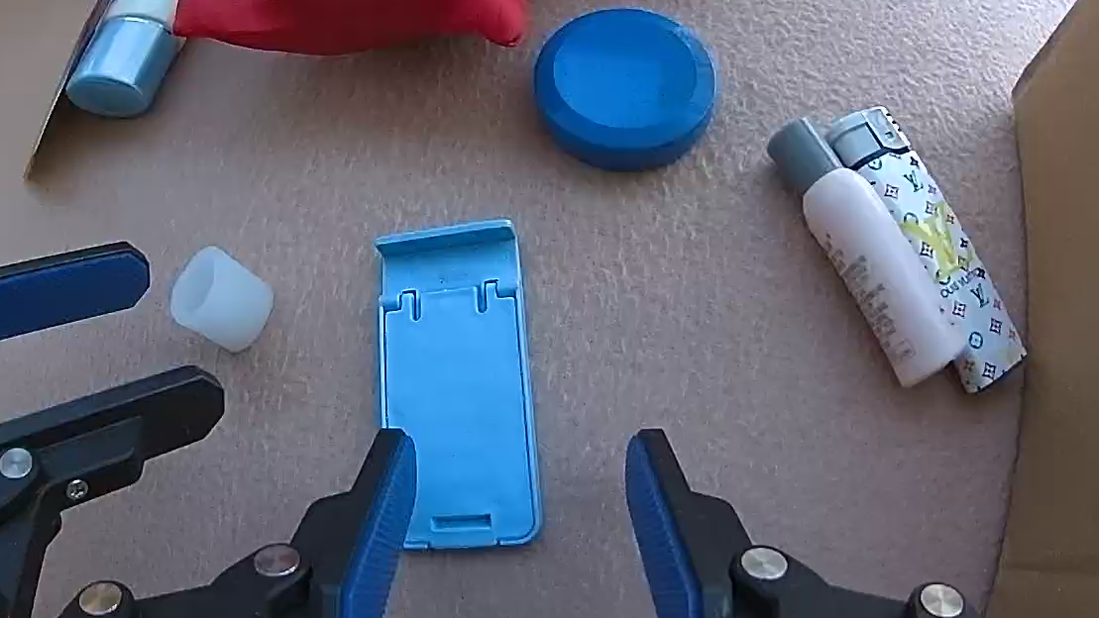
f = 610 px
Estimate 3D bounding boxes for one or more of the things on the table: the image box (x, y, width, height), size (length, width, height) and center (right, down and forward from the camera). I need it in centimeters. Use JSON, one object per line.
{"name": "small white bottle", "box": [768, 119, 197, 267], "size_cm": [7.0, 1.8, 2.0], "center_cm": [7.5, -1.4, 13.7]}

